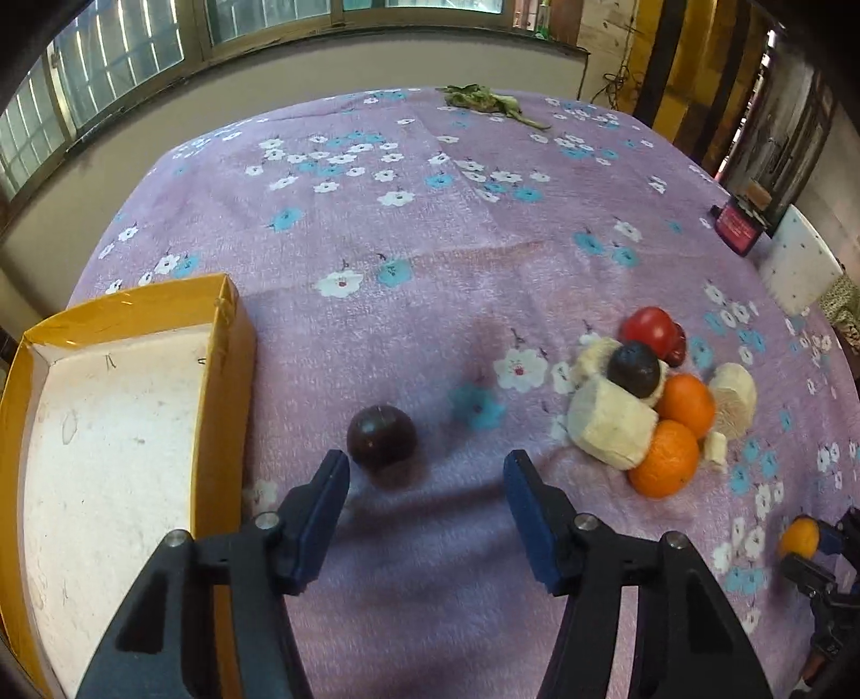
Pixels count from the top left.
Operator: If the red tomato at (651, 327) were stacked directly on top of the dark plum, which way would the red tomato at (651, 327) have to shift sideways in the image: right or left?
Robot: left
Operator: If an outpainting tool extended the scene outward past the red tomato at (651, 327), away from the dark plum, which border would grow, right or left?
Robot: right
Operator: Would the yellow tray at (237, 344) have to move rightward in the picture to reach its centre?
Robot: yes
Operator: Treating the image as a 2D array with row 0 at the bottom, is the dark plum in a higher-numbered row than the red tomato at (651, 327)?
Robot: no
Operator: To centre the yellow tray at (237, 344) in the shot, which way should the camera pan, right or left?
Robot: left
